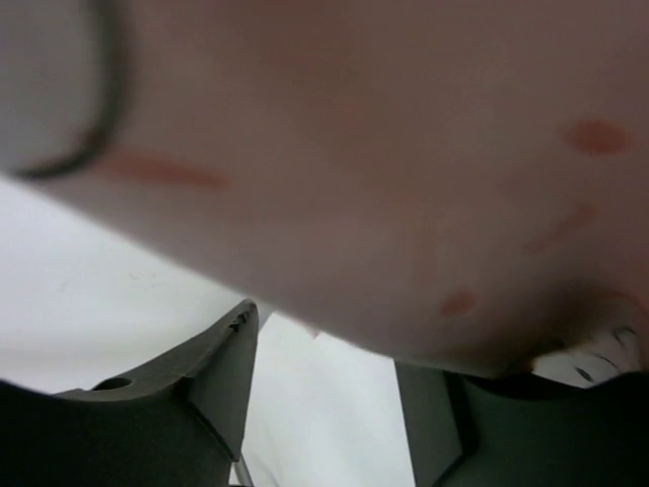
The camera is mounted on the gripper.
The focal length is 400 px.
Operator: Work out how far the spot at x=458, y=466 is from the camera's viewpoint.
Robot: I'd estimate 7.4cm.
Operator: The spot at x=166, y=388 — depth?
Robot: Maybe 7.0cm.
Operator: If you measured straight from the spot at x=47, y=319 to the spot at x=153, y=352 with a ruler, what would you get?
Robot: The distance is about 16.8cm.
